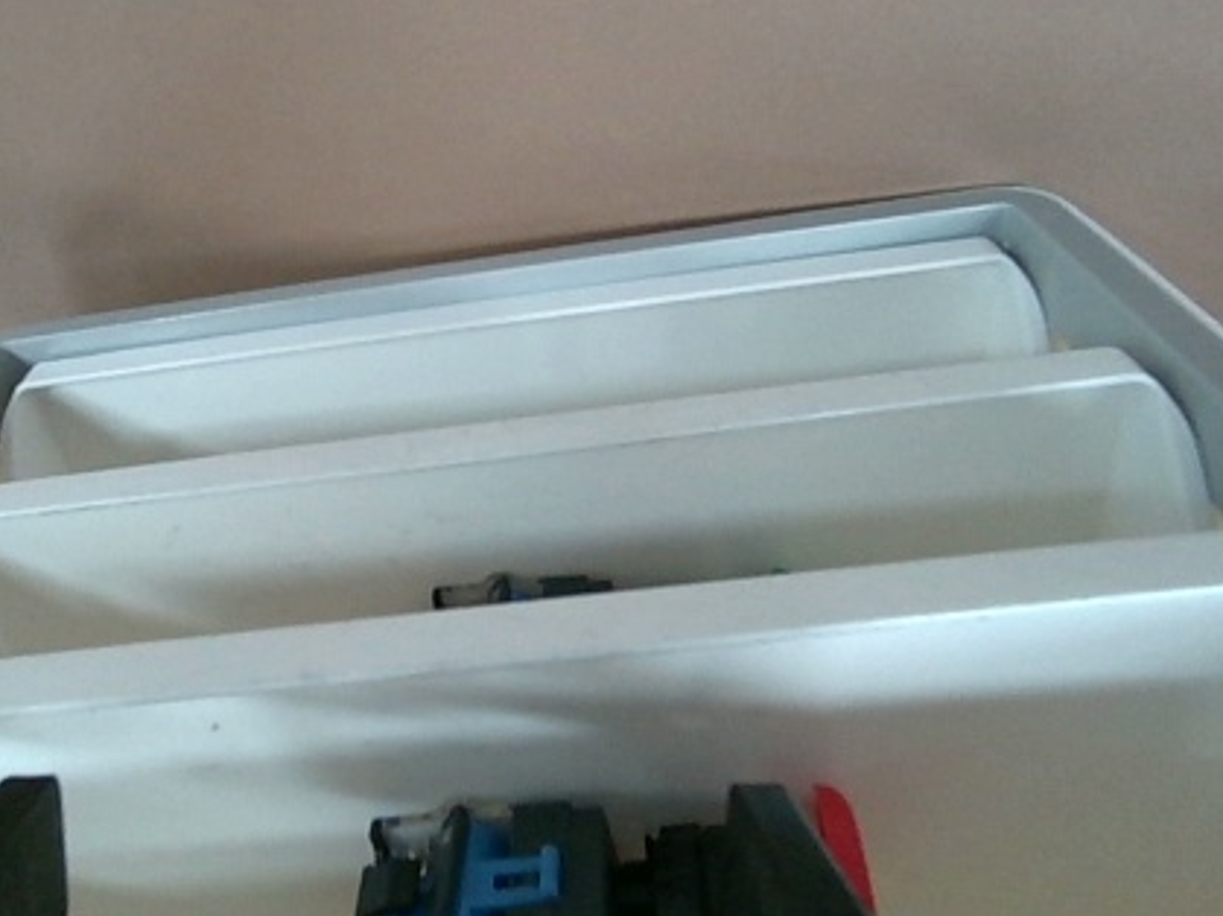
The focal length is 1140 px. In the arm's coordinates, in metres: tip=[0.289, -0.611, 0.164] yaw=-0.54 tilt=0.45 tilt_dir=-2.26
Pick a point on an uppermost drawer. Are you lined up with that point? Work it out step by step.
Uppermost drawer: at (547, 622)
Going straight down, the gripper lands at: (407, 771)
Offset right in the image ≈ 0.021 m
Offset up in the image ≈ 0.025 m
Image right, in the arm's axes = (cos(yaw), sin(yaw)) = (cos(-0.54), sin(-0.54)) = (0.858, -0.514)
Image up, in the arm's axes = (-sin(yaw), cos(yaw)) = (0.514, 0.858)
Move = offset right · image right + offset up · image up = 0.021 · (0.858, -0.514) + 0.025 · (0.514, 0.858) = (0.031, 0.011) m
Target = tip + move = (0.289, -0.611) + (0.031, 0.011) = (0.320, -0.600) m
Length of the move = √(0.031² + 0.011²) = 0.033 m
Lined up (within 0.02 m)? 0.033 ≥ 0.02, so no
